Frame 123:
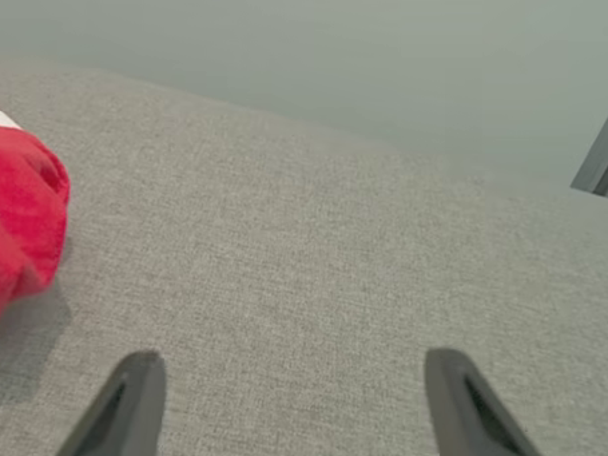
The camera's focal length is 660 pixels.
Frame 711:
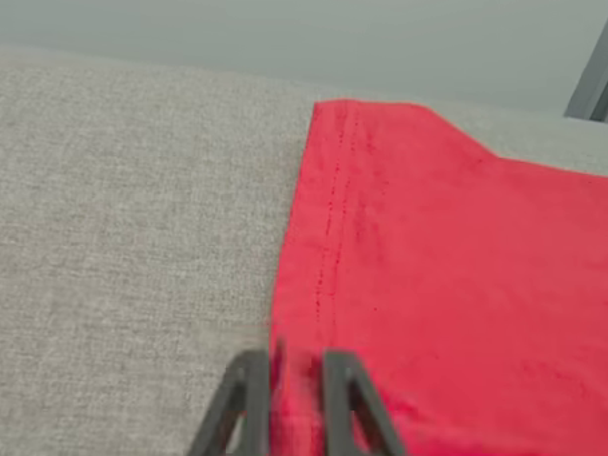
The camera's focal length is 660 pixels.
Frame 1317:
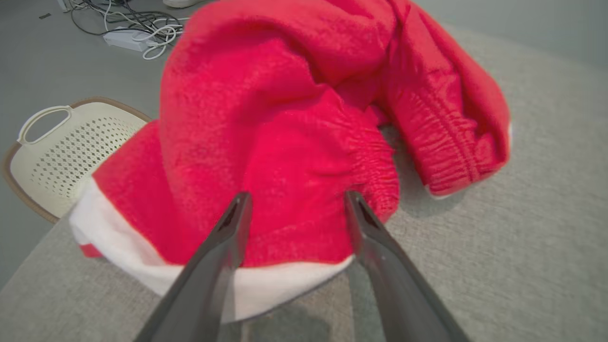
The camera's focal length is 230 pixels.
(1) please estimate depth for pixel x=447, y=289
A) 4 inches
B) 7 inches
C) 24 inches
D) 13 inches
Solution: A)
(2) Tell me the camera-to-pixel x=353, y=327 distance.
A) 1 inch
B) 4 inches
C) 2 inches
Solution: B)
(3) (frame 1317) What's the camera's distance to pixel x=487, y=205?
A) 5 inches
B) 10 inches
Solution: A)
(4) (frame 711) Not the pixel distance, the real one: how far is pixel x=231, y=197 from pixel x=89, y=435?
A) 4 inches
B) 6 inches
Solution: A)
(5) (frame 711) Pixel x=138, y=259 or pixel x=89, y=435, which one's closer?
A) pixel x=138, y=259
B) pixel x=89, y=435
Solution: B)
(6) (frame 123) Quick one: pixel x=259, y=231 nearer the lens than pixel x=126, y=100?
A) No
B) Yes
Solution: B)
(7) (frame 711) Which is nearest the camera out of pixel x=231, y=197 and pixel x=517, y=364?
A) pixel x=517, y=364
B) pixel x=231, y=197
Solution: A)
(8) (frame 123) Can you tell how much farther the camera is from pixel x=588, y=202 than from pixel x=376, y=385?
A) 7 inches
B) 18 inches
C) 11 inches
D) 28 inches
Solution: A)
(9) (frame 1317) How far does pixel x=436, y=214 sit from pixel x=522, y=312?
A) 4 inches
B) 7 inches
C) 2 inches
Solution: C)
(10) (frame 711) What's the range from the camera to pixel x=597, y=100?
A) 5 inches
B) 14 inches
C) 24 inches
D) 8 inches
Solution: C)
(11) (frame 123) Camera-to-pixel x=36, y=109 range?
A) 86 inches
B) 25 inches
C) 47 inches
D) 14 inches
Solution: D)
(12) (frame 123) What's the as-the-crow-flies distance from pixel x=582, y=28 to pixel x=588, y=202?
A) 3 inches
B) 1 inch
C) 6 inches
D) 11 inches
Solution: D)
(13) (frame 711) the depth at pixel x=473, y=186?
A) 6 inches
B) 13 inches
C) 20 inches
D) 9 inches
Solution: D)
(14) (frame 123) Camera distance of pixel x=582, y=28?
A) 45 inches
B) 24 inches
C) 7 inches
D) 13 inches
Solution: B)
